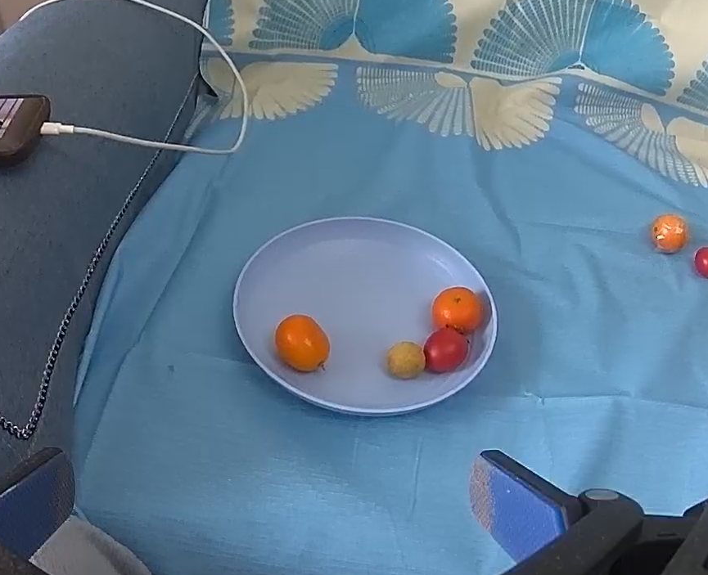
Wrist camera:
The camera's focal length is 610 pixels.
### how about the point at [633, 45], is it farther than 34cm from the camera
Yes

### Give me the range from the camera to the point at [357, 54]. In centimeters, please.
75.5cm

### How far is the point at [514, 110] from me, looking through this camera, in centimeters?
70.6cm

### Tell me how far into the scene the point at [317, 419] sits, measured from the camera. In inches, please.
16.0in

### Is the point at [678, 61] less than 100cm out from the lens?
Yes

